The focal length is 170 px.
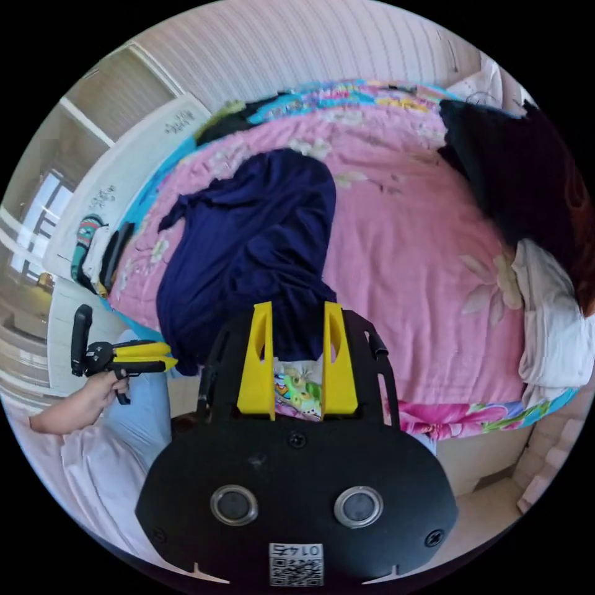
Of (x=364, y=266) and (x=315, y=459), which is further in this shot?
(x=364, y=266)

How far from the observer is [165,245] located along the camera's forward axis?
36.9cm

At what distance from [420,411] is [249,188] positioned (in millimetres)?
459

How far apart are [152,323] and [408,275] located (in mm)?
512

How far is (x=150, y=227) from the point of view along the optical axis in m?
0.47

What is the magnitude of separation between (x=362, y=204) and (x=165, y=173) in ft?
4.16

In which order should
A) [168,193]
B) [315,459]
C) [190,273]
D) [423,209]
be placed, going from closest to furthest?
[315,459], [423,209], [190,273], [168,193]

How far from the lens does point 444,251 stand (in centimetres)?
16.5

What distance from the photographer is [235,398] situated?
6.1 cm

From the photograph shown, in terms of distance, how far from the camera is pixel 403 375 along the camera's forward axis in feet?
0.51

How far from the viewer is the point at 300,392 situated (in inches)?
8.30

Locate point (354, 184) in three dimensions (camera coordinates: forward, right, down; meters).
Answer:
(0.233, 0.093, -0.192)

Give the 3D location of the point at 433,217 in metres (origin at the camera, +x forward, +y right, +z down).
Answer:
(0.180, 0.190, -0.121)

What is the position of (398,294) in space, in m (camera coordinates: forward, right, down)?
(0.174, 0.113, -0.010)

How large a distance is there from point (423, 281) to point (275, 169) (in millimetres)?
328

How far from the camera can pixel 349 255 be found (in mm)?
206

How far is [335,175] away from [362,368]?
1.022 feet

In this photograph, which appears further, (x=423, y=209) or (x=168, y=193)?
(x=168, y=193)

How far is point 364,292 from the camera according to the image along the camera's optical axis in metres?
0.19

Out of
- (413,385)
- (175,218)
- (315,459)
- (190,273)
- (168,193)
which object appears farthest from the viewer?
(168,193)

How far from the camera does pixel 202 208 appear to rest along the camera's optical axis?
0.34 meters

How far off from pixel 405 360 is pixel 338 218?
0.20m

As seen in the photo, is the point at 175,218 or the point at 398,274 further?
the point at 175,218
